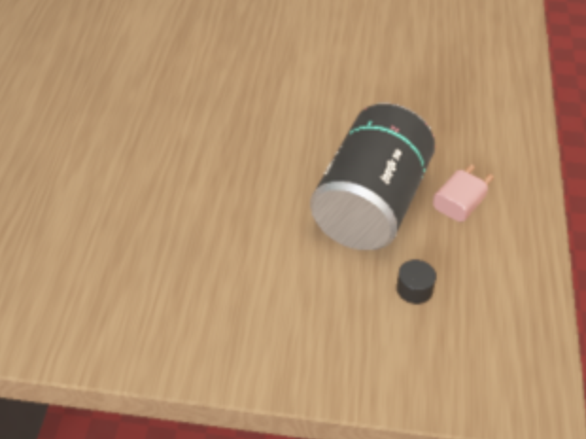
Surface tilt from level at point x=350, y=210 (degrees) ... 90°
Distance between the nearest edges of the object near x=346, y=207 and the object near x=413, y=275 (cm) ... 2.0 cm
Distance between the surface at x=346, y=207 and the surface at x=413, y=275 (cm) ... 7.4 cm
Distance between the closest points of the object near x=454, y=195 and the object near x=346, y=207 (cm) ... 1.6 cm
